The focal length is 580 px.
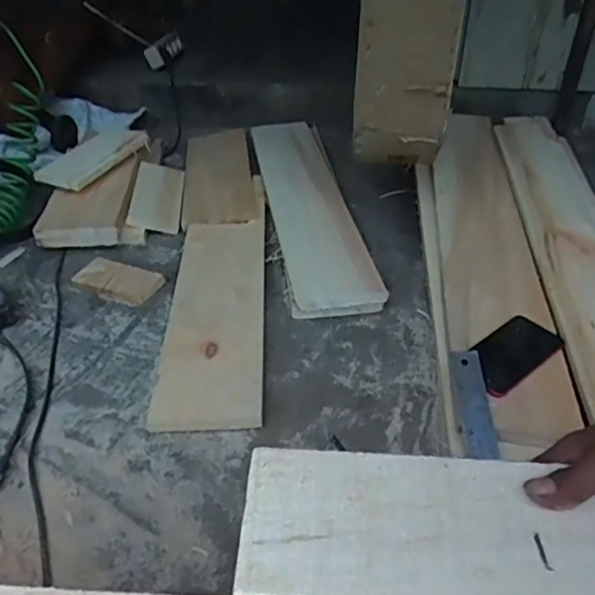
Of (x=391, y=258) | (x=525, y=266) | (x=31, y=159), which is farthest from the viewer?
(x=31, y=159)

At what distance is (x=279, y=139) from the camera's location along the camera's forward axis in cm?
128.5

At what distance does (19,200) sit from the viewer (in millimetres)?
1085

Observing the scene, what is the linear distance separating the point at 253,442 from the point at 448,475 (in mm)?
383

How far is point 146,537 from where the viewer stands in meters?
0.642

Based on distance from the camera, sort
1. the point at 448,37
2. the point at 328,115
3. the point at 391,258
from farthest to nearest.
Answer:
1. the point at 328,115
2. the point at 391,258
3. the point at 448,37

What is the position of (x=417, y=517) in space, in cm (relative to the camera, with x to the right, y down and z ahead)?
(7.8, 14.3, 37.6)

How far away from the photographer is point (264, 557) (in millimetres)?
353

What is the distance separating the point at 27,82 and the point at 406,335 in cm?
83.6

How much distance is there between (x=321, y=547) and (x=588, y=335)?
0.583 metres

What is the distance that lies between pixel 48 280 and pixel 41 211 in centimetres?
16.1

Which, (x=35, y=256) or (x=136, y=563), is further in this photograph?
(x=35, y=256)

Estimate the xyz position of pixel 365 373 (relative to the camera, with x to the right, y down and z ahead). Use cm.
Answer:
(9.8, 11.0, 83.4)

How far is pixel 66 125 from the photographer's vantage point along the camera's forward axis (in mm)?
1304

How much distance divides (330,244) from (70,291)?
44.6 centimetres

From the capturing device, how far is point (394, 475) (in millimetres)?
397

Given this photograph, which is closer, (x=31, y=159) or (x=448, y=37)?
(x=448, y=37)

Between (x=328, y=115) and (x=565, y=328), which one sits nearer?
(x=565, y=328)

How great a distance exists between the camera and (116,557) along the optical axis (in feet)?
2.049

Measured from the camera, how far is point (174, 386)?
79.7 centimetres

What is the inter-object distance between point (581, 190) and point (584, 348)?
0.398 m

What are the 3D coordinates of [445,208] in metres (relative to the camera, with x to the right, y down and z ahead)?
(0.246, -0.148, 0.955)

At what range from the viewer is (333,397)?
2.634 feet
